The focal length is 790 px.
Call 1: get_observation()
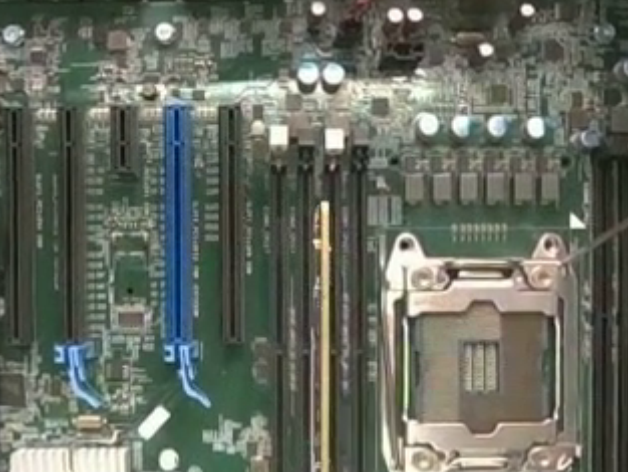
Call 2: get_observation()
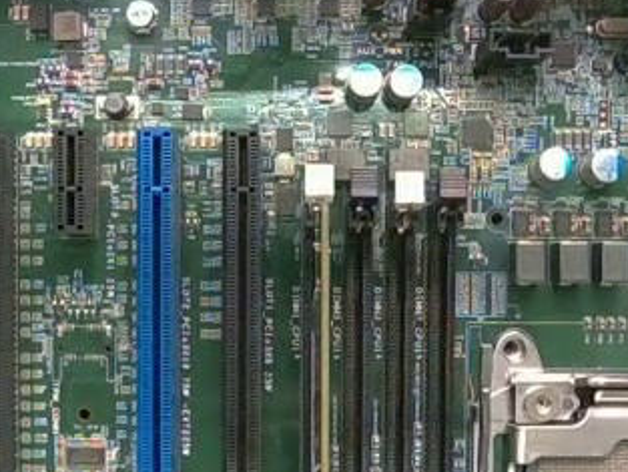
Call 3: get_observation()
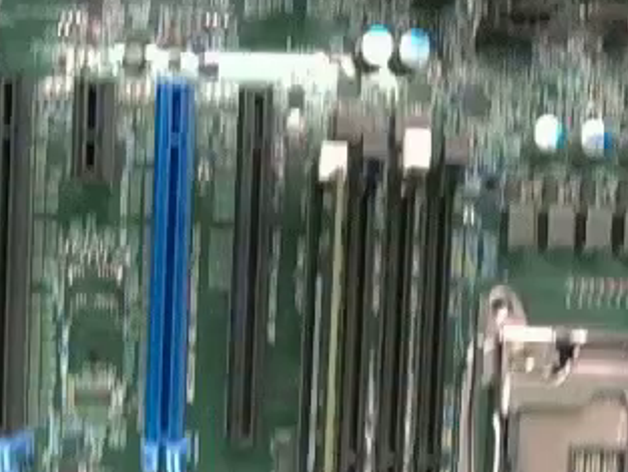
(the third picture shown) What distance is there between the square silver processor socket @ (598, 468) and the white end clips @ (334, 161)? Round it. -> about 11 cm
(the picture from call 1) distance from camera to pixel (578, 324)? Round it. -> about 31 cm
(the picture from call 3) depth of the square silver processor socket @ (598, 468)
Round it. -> about 21 cm
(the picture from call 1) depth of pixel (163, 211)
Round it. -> about 31 cm
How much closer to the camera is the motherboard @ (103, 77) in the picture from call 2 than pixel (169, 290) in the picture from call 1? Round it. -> 10 cm
